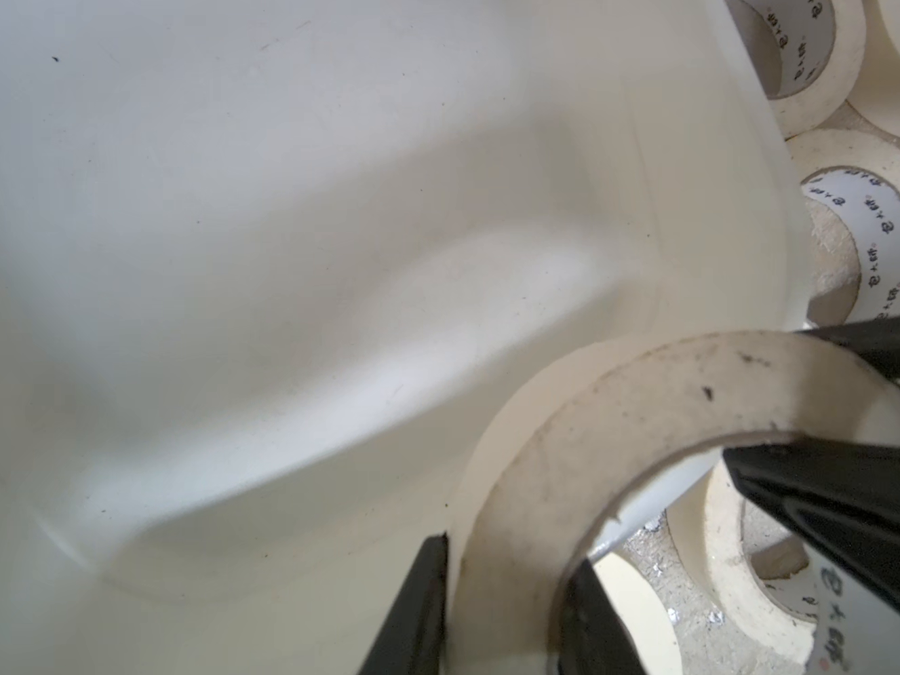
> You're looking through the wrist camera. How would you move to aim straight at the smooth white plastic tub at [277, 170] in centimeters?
Lining the jaws up with the smooth white plastic tub requires a translation of 11.2 centimetres left and 4.2 centimetres up.
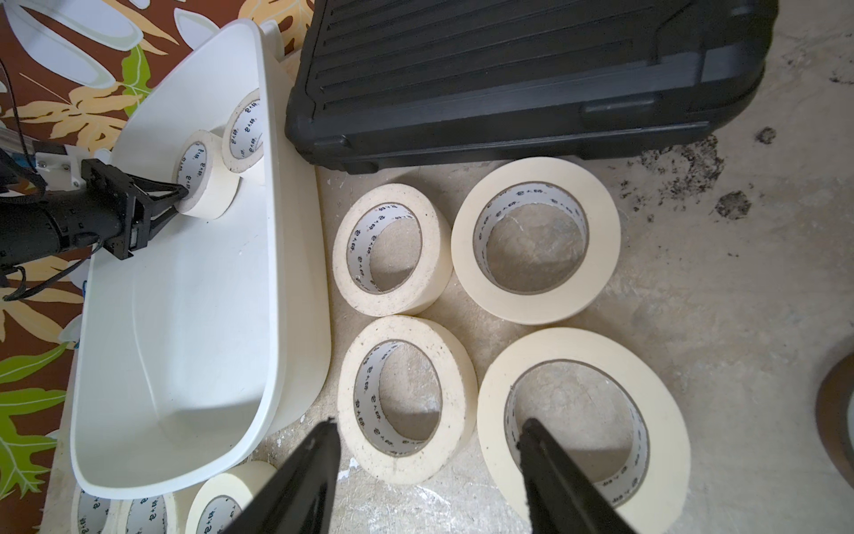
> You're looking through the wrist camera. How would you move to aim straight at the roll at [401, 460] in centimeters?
Lining the jaws up with the roll at [401, 460] requires a translation of 1.8 centimetres left and 13.4 centimetres down.
